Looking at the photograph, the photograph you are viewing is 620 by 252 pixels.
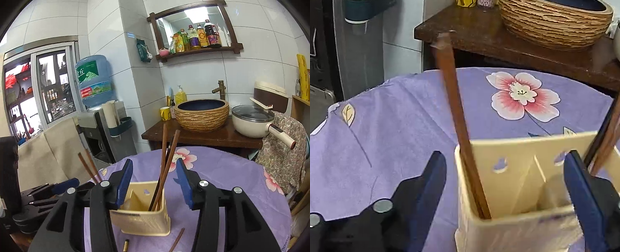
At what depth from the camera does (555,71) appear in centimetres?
66.2

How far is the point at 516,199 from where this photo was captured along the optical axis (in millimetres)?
252

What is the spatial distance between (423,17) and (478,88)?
1.369 ft

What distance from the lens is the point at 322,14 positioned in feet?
1.788

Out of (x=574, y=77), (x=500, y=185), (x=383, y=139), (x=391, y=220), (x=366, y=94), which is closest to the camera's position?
(x=391, y=220)

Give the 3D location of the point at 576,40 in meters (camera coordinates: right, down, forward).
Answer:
(0.312, -0.238, 0.651)

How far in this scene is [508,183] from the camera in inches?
9.26

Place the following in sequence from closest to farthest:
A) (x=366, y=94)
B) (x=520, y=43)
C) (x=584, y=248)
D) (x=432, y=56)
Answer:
(x=584, y=248)
(x=366, y=94)
(x=520, y=43)
(x=432, y=56)

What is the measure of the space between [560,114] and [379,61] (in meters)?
0.704

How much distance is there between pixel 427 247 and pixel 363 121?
0.762ft

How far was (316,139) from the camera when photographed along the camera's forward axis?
0.368 metres

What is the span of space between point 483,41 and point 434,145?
41.5 cm

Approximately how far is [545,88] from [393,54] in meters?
0.603

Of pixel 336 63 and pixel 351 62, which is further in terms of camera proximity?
pixel 351 62

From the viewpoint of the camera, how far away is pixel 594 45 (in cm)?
76.9

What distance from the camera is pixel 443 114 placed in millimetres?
443

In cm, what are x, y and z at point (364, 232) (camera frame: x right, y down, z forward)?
(-3.2, 3.4, 7.2)

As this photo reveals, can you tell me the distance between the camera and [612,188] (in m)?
0.080

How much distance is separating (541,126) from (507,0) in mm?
430

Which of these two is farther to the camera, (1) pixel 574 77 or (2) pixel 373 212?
(1) pixel 574 77

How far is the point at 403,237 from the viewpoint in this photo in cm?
7.3

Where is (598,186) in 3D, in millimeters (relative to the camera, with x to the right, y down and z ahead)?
(47, 23, 82)

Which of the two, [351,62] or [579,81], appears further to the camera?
[351,62]
